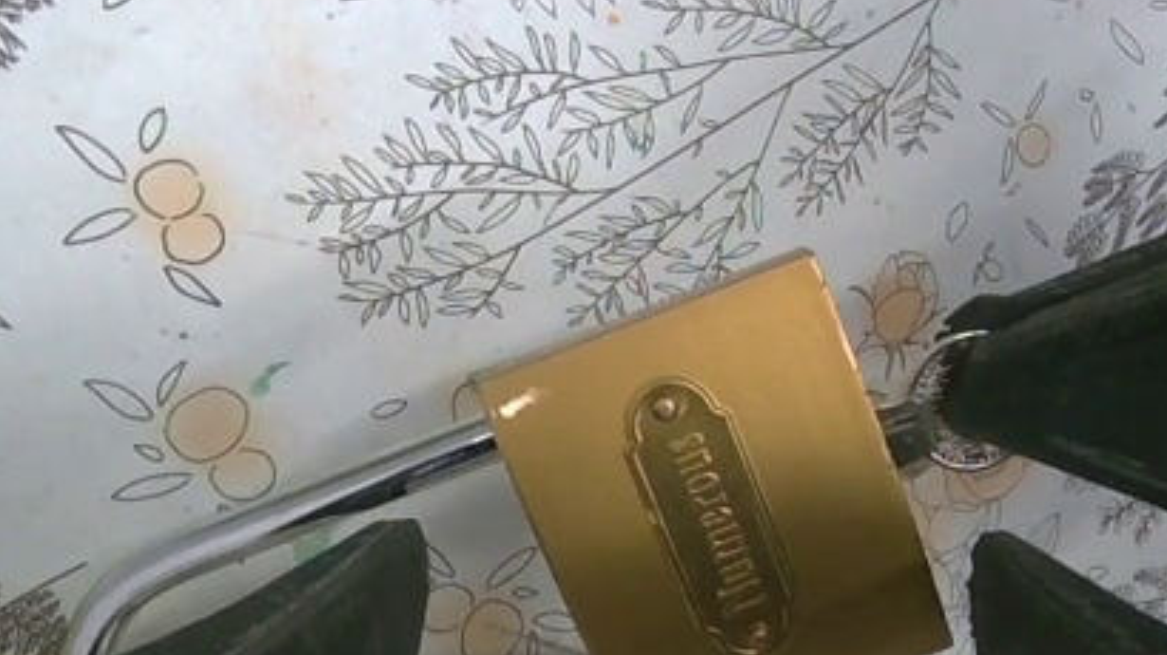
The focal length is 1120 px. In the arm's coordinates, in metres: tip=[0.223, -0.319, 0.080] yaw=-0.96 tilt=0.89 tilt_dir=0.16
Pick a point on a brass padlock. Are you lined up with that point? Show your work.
Brass padlock: pixel (698, 451)
Spot straight below the gripper: (693, 555)
Offset right in the picture ≈ -0.004 m
Offset up in the picture ≈ 0.015 m
Picture right, in the arm's axes = (cos(yaw), sin(yaw)) = (cos(-0.96), sin(-0.96)) = (0.574, -0.819)
Picture up, in the arm's axes = (-sin(yaw), cos(yaw)) = (0.819, 0.574)
Move = offset right * picture right + offset up * picture up = -0.004 * (0.574, -0.819) + 0.015 * (0.819, 0.574) = (0.010, 0.012) m
New position = tip + move = (0.223, -0.319) + (0.010, 0.012) = (0.233, -0.307) m
Distance to move = sqrt(0.010^2 + 0.012^2) = 0.016 m
Lined up (within 0.02 m)? 0.016 < 0.02, so yes
